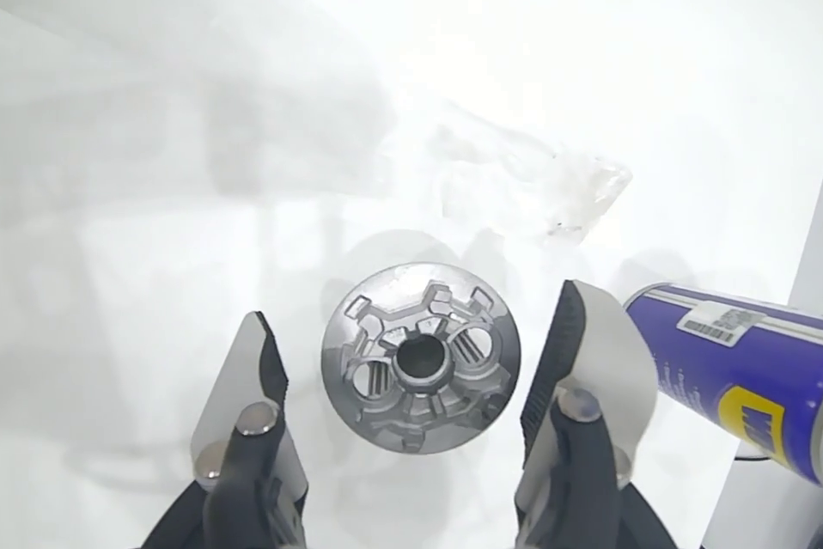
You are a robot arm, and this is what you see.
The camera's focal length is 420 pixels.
The width of the round grey metal disc is 5 cm.
The round grey metal disc sits 11 cm from the camera.
From the lens, the blue spray can is about 12 cm away.
